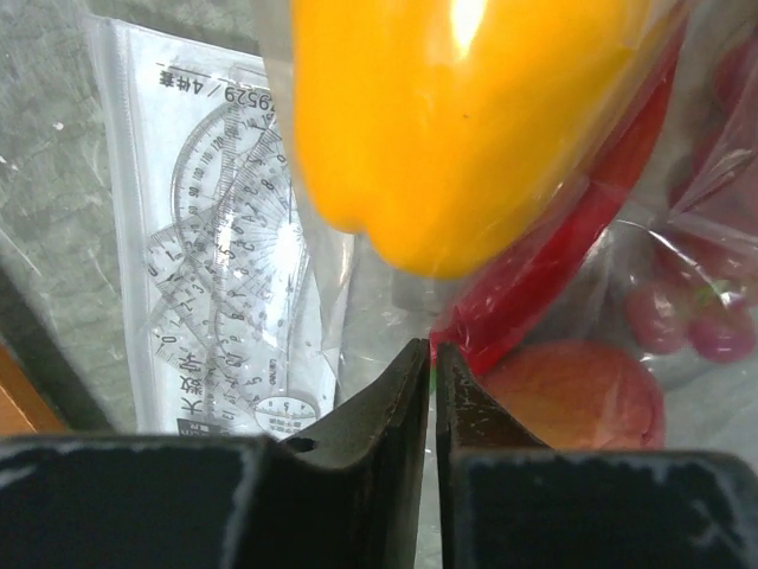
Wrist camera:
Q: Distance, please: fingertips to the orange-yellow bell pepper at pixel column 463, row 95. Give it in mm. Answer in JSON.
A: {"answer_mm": 83}
